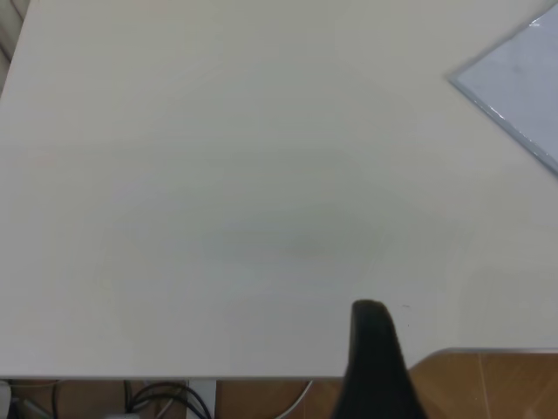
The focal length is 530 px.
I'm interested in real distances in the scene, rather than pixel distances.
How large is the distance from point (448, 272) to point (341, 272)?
9.7cm

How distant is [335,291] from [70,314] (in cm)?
23.5

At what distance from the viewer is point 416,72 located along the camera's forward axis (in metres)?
0.587

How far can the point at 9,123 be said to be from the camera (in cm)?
56.3

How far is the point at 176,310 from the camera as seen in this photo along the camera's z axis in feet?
1.557

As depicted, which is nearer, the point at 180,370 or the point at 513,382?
the point at 180,370

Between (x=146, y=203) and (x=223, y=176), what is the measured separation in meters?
0.080

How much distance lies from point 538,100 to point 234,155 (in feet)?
1.056

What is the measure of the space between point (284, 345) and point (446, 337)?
0.457ft

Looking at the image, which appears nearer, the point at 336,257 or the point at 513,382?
the point at 336,257

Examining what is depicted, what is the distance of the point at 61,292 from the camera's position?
483mm

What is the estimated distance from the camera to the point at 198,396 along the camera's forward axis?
115.0cm

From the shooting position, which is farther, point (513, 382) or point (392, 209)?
point (513, 382)

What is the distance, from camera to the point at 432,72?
58.6 cm

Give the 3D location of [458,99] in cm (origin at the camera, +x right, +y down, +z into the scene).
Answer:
(18.4, -12.4, 57.0)

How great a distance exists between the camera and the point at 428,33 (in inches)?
23.99

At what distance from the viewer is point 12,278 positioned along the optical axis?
0.489 meters

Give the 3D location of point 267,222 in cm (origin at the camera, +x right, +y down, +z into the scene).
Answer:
(-1.7, 0.6, 51.1)

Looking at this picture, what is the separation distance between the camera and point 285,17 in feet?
2.035

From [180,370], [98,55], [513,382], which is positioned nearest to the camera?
[180,370]

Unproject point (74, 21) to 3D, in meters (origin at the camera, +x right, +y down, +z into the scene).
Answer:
(-0.242, -0.224, 0.620)

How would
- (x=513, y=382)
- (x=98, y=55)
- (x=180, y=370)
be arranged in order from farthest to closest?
1. (x=513, y=382)
2. (x=98, y=55)
3. (x=180, y=370)

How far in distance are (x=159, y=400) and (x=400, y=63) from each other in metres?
0.886
